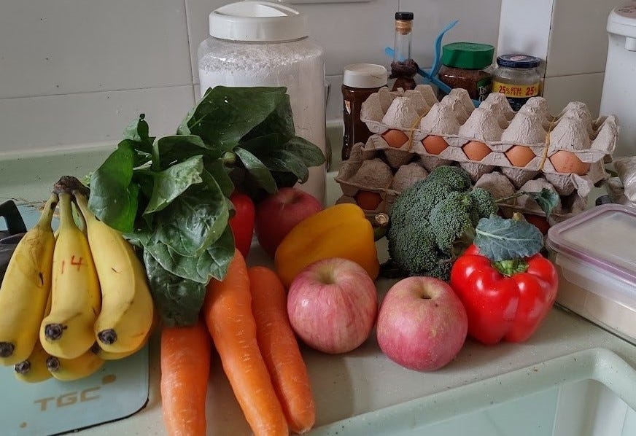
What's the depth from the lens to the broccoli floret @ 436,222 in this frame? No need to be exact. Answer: 87 centimeters.
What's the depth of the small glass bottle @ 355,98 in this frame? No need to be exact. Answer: 108 centimeters.
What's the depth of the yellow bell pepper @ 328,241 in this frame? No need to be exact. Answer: 90 centimeters.
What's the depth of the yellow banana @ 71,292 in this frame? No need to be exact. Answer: 75 centimeters.
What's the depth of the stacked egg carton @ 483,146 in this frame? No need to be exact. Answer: 94 centimeters.
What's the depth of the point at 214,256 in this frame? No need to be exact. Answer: 76 centimeters.
